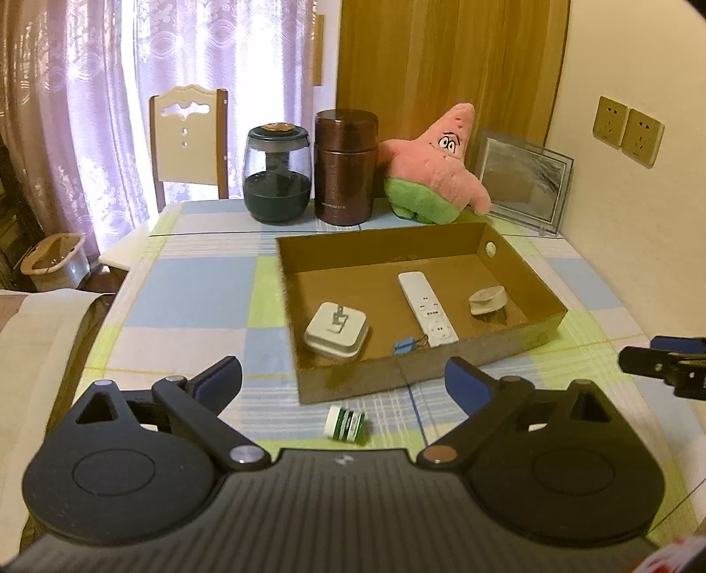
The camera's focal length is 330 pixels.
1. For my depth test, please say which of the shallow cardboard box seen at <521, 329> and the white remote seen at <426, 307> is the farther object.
The white remote
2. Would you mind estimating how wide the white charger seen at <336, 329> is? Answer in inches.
About 2.5 inches
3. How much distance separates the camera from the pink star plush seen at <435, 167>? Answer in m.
About 0.521 metres
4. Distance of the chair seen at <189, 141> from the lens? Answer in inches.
About 41.3 inches
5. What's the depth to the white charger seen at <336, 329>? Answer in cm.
About 35.0 centimetres
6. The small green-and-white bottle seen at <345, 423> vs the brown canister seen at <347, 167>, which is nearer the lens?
The small green-and-white bottle
